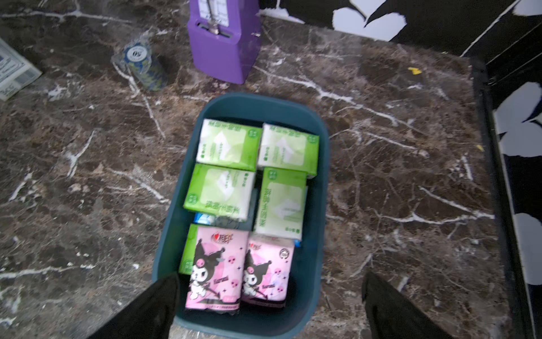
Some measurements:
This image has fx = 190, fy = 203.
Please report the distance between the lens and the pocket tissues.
I'd estimate 22.6 centimeters.
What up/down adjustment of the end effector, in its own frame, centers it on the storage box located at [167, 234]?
Move the gripper 5.2 centimeters down.
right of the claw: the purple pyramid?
no
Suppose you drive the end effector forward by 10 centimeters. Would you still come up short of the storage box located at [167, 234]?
no
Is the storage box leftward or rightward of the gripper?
Left for the storage box.
